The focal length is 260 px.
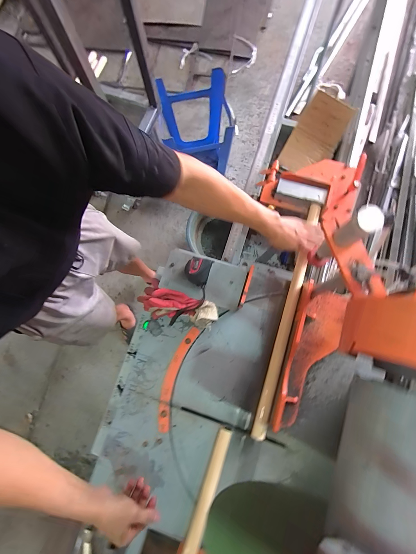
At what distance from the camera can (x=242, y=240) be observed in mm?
759

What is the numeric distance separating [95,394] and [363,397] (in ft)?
4.57

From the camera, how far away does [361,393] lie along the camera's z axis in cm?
27.9

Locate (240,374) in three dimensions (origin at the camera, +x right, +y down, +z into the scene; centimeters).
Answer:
(7.9, 23.5, 62.0)

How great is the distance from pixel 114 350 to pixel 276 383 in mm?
1018

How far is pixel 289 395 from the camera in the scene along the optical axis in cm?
59.3

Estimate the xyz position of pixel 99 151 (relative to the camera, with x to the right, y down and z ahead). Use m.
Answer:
(-0.112, -0.129, 0.264)

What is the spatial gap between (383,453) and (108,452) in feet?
1.92

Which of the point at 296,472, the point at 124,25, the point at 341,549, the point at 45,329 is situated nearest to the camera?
the point at 341,549

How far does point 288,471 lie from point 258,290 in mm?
407

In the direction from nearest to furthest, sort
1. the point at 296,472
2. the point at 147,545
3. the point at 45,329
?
the point at 296,472 → the point at 45,329 → the point at 147,545

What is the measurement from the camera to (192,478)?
0.58 meters

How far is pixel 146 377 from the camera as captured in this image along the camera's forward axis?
63.3 cm

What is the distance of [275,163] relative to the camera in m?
0.76

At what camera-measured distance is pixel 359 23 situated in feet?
5.92

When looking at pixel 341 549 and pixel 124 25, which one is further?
pixel 124 25

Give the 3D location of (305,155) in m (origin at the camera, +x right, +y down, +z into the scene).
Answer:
(0.317, -0.392, 0.832)

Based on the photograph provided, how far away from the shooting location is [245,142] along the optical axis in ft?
5.20

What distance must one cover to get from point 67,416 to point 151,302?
3.776ft

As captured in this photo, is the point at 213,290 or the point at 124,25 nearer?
the point at 213,290

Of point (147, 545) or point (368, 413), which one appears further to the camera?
point (147, 545)

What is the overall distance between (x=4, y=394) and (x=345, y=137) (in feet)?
6.26

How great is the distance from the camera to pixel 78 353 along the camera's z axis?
1416 mm
